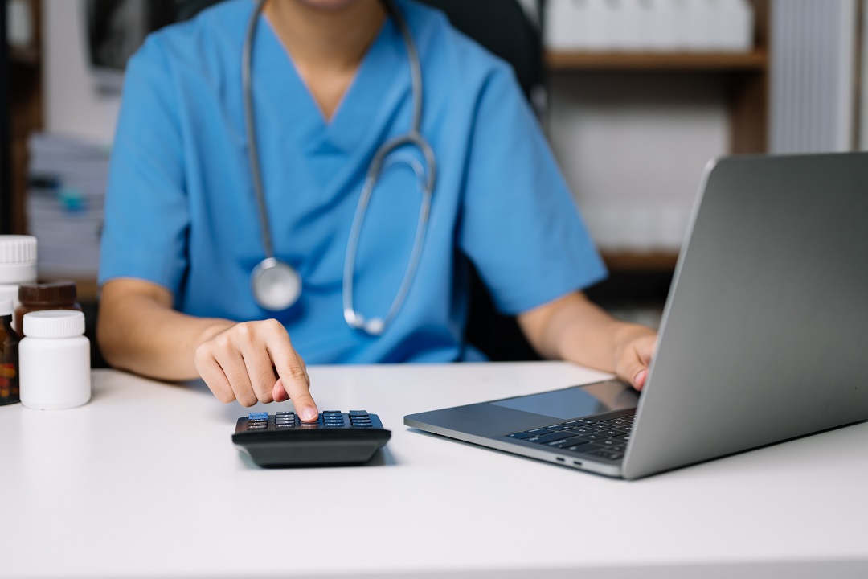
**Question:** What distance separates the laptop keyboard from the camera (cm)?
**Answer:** 104.9 centimeters

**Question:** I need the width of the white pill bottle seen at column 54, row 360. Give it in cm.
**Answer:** 6.1 centimeters

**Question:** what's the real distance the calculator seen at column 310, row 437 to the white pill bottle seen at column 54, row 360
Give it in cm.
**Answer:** 29.0 centimeters

